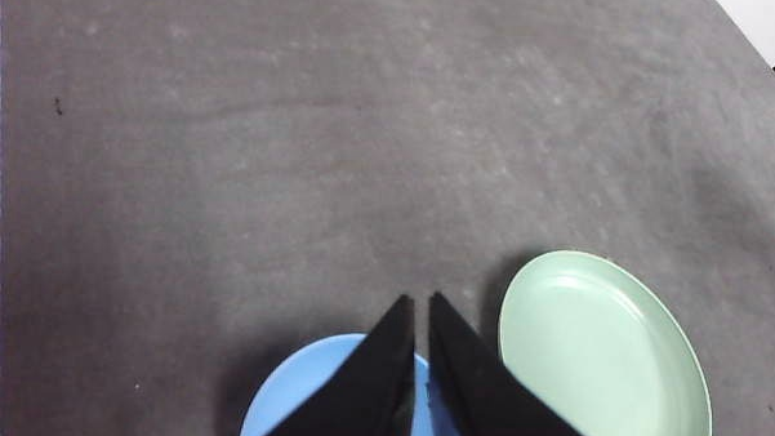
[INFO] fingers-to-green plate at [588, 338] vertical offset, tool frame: 234 mm down
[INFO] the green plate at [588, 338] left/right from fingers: 139 mm right
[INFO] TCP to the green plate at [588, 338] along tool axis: 308 mm
